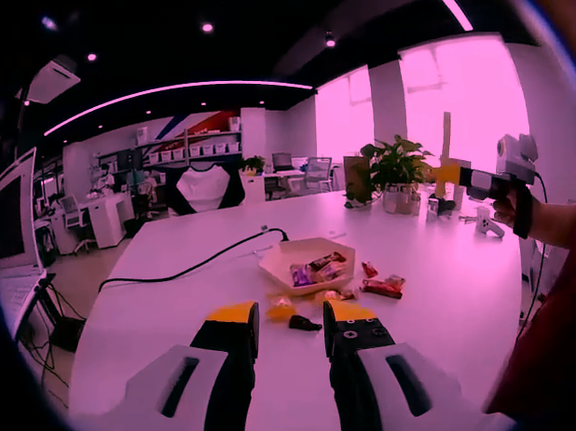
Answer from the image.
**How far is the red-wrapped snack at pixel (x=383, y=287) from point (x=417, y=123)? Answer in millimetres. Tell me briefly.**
Around 2613 millimetres.

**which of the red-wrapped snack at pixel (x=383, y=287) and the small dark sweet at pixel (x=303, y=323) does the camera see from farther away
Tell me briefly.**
the red-wrapped snack

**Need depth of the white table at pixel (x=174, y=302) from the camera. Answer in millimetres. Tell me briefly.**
About 310 millimetres from the camera.

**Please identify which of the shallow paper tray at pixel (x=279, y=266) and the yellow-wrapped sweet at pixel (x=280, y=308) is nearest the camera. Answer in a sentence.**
Pretty sure it's the yellow-wrapped sweet.

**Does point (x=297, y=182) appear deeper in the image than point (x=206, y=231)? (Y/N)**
Y.

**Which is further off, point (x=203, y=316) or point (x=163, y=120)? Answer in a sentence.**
My answer is point (x=163, y=120).

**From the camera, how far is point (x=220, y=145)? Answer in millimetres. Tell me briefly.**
4447 millimetres or so.

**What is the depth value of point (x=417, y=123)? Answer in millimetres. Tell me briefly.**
1959 millimetres from the camera.

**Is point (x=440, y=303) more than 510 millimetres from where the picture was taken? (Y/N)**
N.

